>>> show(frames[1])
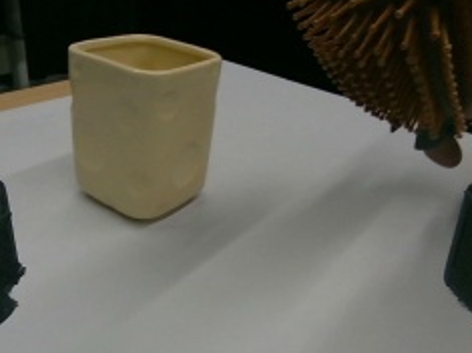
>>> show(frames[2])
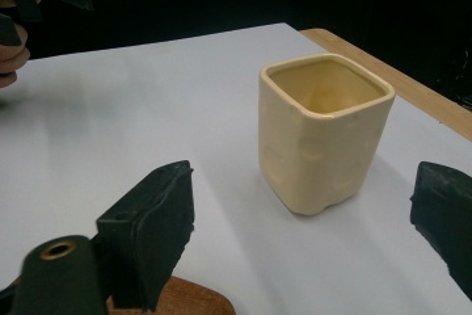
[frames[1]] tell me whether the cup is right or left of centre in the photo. Left
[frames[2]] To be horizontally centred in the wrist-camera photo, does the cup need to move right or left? Left
